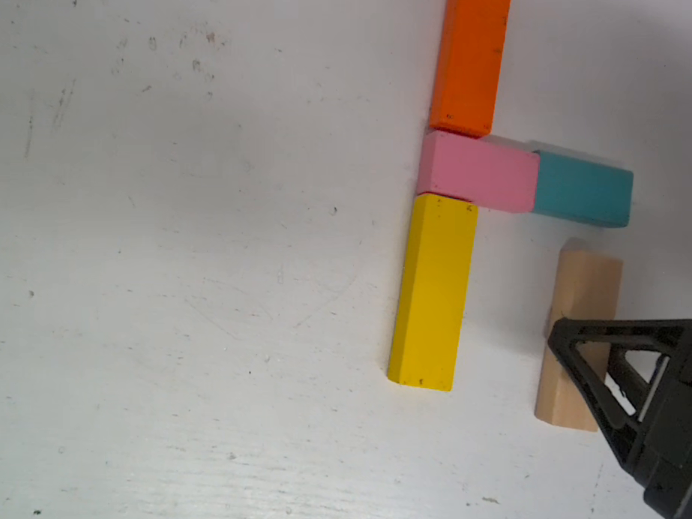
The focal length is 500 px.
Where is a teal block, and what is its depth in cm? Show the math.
Location: (585, 190)
Edge pixels: (576, 221), (589, 161)
Span in pixels = √((589 - 576)² + (221 - 161)²) = 61 px
Actual span ≈ 3.0 cm
Depth = focal length · actual span / span in pixels = 500 · 3.0 / 61 = 24.6 cm
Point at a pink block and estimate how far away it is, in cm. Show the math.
Location: (480, 172)
Edge pixels: (420, 159), (536, 185)
Span in pixels = √((536 - 420)² + (185 - 159)²) = 119 px
Actual span ≈ 6.2 cm
Depth = focal length · actual span / span in pixels = 500 · 6.2 / 119 = 26.1 cm
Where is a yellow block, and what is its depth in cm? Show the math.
Location: (445, 218)
Edge pixels: (401, 287), (465, 296)
Span in pixels = √((465 - 401)² + (296 - 287)²) = 65 px
Actual span ≈ 3.2 cm
Depth = focal length · actual span / span in pixels = 500 · 3.2 / 65 = 24.6 cm
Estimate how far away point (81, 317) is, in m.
0.226
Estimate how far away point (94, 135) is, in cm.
22.6
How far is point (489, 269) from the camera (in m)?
0.269
